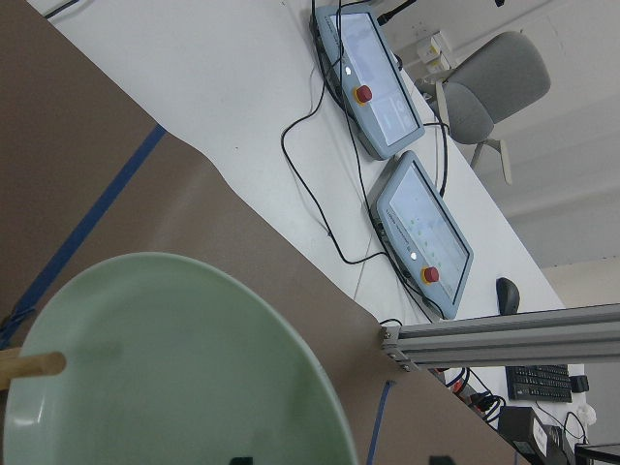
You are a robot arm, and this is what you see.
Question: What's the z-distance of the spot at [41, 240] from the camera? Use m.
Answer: Looks like 0.320 metres.

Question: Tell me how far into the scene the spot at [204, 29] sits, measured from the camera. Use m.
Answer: 0.625 metres, roughly.

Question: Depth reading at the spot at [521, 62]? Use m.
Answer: The spot at [521, 62] sits about 1.549 metres away.

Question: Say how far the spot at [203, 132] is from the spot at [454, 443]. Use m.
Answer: Around 0.559 metres, point to point.

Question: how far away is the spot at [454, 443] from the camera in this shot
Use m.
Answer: About 0.650 metres from the camera.

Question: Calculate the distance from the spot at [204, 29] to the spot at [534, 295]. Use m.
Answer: Best guess: 1.157 metres.

